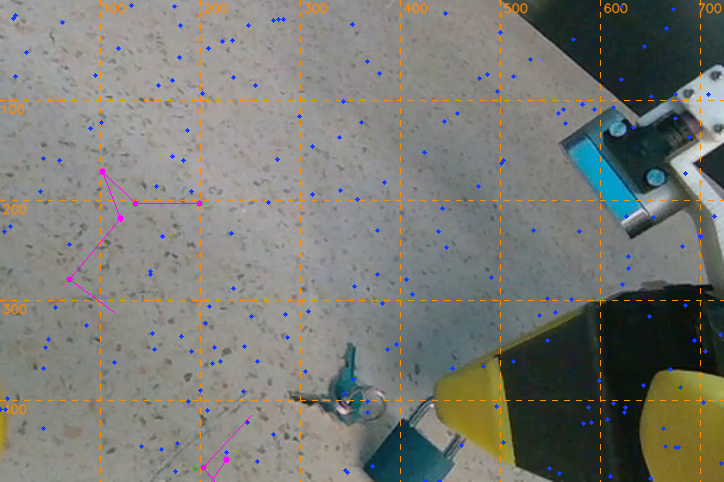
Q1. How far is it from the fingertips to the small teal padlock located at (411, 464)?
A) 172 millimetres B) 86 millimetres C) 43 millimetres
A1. A

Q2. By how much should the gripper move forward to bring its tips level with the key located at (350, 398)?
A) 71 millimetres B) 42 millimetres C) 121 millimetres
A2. C

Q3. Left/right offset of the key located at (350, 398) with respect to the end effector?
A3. 12 millimetres right.

